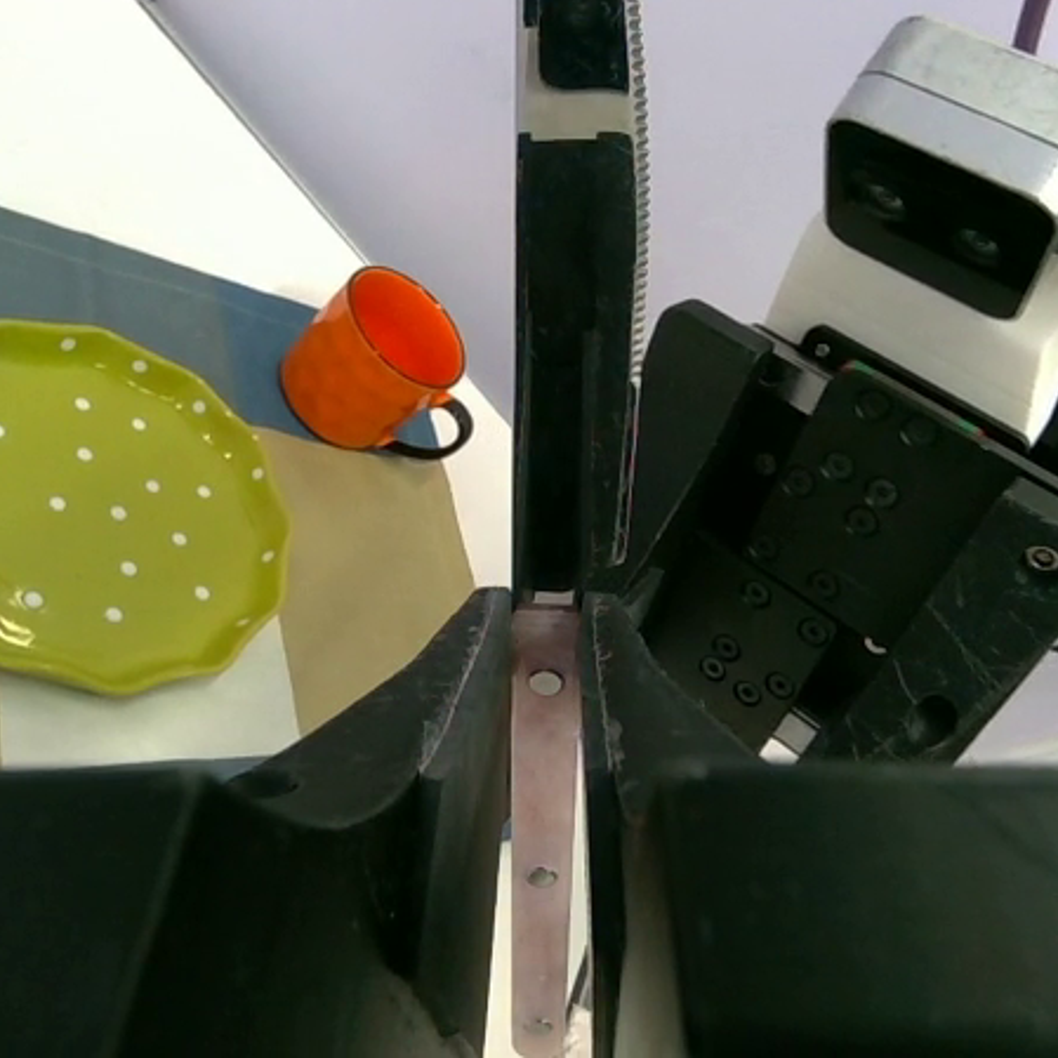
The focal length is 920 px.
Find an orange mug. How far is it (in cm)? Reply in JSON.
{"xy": [371, 364], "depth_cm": 53.3}
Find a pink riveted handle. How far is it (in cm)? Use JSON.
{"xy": [540, 741], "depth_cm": 14.9}
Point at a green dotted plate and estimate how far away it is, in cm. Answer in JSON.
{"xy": [69, 505], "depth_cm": 42.9}
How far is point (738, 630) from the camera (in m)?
0.21
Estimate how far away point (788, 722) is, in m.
0.21
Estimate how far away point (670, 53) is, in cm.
63.2
